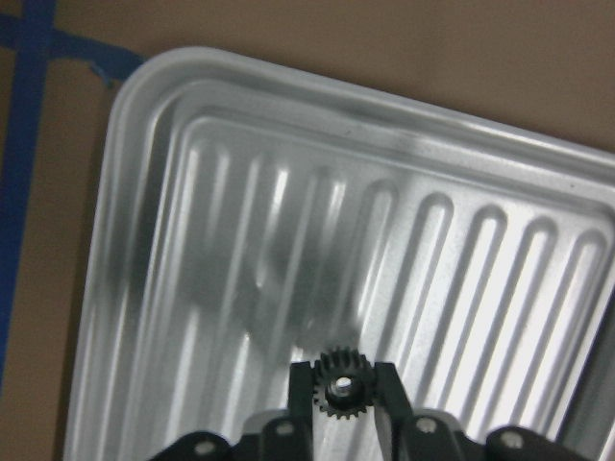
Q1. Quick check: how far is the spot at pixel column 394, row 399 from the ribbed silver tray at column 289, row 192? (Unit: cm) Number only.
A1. 7.4

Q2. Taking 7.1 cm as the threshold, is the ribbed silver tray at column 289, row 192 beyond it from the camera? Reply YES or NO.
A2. YES

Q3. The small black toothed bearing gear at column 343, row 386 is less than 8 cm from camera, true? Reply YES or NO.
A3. NO

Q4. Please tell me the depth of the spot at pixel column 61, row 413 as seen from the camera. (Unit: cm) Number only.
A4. 16.9

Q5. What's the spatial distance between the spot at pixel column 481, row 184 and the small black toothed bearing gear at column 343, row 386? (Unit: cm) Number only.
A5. 8.5

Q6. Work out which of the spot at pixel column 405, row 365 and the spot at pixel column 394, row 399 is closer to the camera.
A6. spot at pixel column 394, row 399

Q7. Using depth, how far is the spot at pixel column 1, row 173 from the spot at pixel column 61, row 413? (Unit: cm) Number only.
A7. 9.2

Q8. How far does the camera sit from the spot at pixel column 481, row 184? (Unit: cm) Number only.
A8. 15.9

